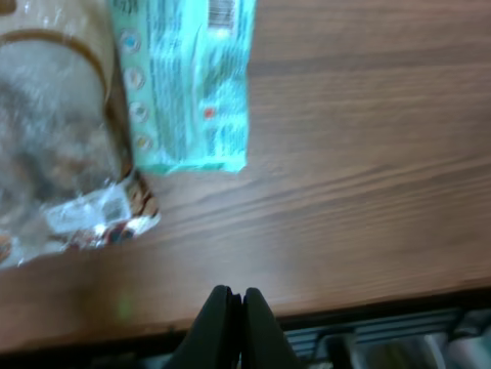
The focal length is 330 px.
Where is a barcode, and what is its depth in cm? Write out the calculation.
Location: (220, 26)
Opposite edges: (209, 16), (234, 16)
Span in pixels = 234 - 209 = 25 px
True span ≈ 1.3 cm
Distance = focal length · true span / span in pixels = 330 · 1.3 / 25 = 17.2 cm
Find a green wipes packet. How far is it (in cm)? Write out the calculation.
Location: (184, 37)
Opposite edges: (126, 86), (246, 86)
Span in pixels = 246 - 126 = 120 px
True span ≈ 6.6 cm
Distance = focal length · true span / span in pixels = 330 · 6.6 / 120 = 18.1 cm
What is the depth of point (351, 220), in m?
0.307
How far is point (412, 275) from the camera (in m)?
0.373
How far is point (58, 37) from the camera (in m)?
0.170
